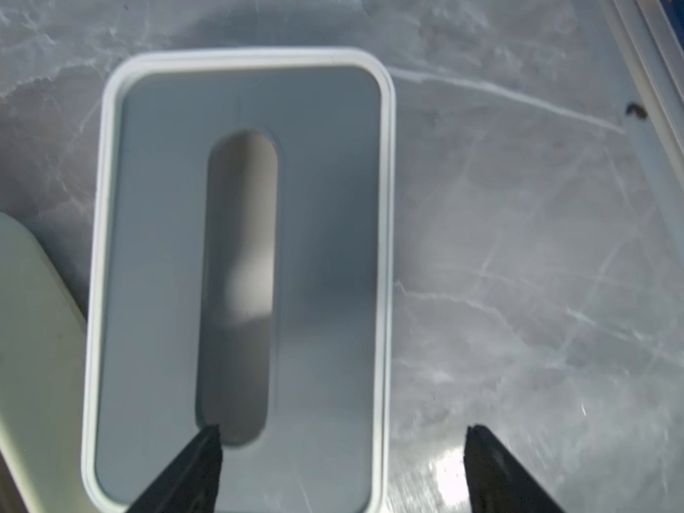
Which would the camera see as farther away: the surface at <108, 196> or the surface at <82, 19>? the surface at <82, 19>
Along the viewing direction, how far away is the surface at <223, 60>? roughly 151 millimetres
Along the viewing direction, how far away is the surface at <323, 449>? roughly 146 millimetres
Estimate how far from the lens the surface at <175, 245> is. roughly 151 millimetres
